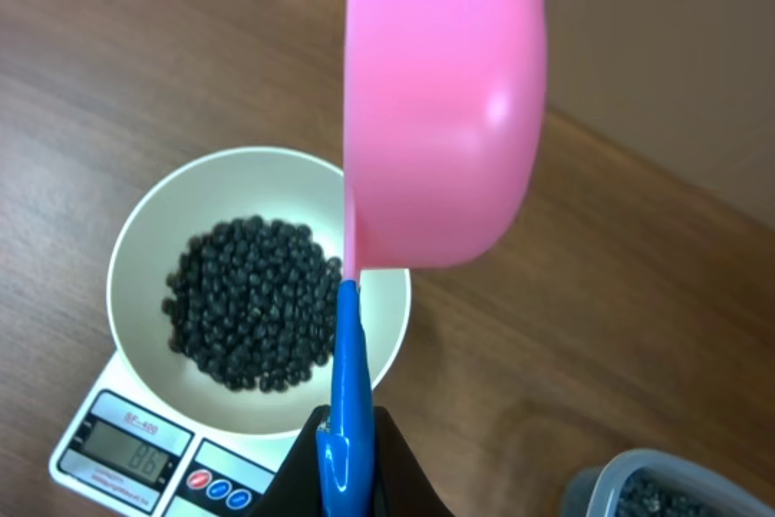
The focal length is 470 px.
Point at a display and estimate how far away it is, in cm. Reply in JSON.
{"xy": [114, 445], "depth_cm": 29.6}
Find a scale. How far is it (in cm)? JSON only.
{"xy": [142, 460], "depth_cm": 29.7}
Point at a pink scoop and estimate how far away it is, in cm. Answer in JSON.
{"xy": [445, 56], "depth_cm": 8.7}
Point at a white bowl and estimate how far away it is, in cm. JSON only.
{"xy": [269, 181], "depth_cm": 31.0}
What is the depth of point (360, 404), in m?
0.07
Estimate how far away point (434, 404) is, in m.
0.36
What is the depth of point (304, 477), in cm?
6.4
